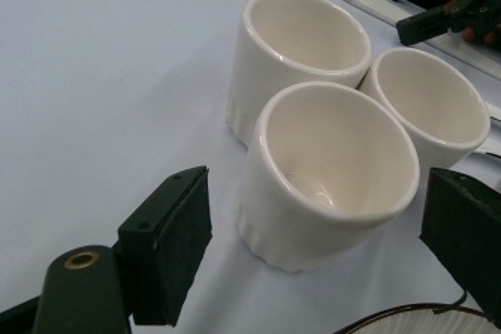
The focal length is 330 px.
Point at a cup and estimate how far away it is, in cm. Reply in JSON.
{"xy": [329, 180], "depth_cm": 17.0}
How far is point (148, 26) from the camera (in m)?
0.220
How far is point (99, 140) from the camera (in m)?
0.166
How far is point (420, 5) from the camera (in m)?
0.356
